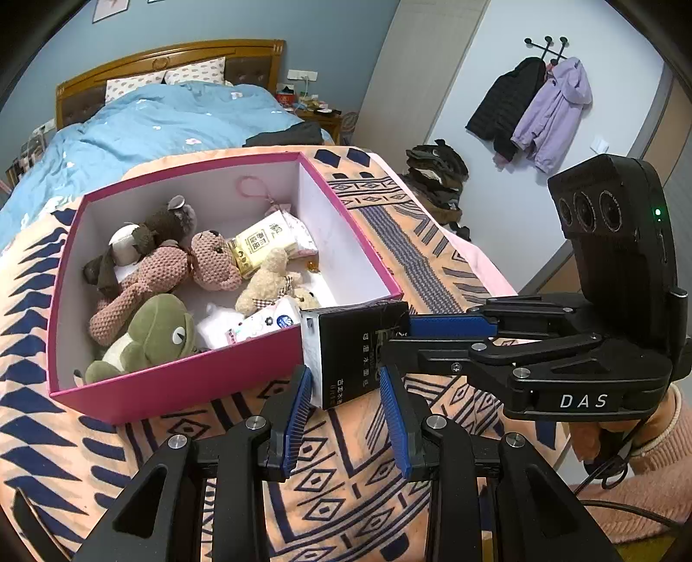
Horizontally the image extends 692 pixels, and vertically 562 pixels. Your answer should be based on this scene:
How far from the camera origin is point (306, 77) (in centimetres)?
154.1

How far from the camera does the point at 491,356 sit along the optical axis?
9.4 cm

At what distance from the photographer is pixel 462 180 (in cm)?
144.3

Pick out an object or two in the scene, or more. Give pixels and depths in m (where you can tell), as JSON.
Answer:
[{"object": "wall", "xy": [494, 54]}, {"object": "pink box", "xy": [186, 381], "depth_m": 0.159}, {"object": "green frog", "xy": [152, 333], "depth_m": 0.179}, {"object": "blue duvet", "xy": [164, 126], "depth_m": 0.748}, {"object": "pink bear", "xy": [173, 273], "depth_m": 0.213}]

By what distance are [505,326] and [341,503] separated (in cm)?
20.4

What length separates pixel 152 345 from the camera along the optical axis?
0.179 metres

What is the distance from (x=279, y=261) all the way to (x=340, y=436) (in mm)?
185

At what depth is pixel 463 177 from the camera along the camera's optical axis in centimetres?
139.8

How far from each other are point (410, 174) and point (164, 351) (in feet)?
5.365

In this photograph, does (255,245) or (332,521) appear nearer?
(332,521)

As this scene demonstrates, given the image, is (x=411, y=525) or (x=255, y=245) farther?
(x=255, y=245)

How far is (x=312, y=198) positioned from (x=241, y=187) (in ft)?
0.320

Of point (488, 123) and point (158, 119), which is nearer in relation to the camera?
point (158, 119)

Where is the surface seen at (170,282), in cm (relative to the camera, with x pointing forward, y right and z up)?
(21.1, -16.7, 2.2)

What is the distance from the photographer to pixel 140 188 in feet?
0.720

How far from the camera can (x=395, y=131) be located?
1.763 meters

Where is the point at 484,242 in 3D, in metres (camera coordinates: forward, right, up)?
(1.472, 0.845, 0.392)

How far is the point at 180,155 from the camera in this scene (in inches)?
15.62
